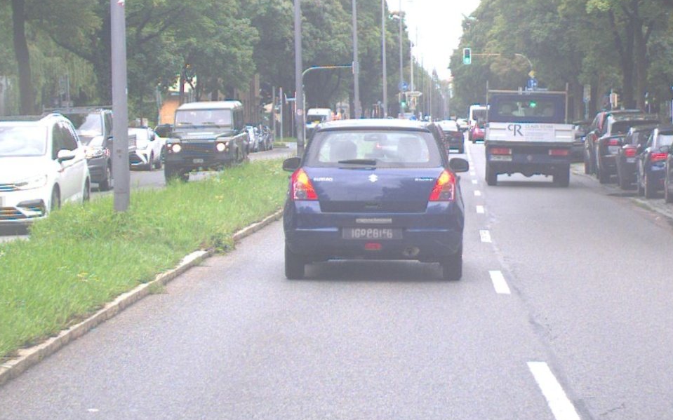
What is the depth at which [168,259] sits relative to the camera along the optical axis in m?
22.1

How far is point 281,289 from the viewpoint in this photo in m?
21.2

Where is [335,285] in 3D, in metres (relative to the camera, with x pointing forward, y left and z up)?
(21.67, 0.00, -0.68)

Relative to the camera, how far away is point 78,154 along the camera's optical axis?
3427 cm

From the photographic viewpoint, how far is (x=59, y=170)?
33737 millimetres

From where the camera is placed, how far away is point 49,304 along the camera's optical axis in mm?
15681

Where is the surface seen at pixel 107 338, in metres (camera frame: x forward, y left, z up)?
(16.43, 1.56, -0.87)

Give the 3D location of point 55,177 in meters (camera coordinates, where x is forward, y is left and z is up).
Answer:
(33.48, 3.91, 0.45)

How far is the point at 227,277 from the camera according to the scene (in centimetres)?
2284

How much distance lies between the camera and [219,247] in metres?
25.8

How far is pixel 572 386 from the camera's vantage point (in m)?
13.8

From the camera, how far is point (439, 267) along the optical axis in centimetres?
2196
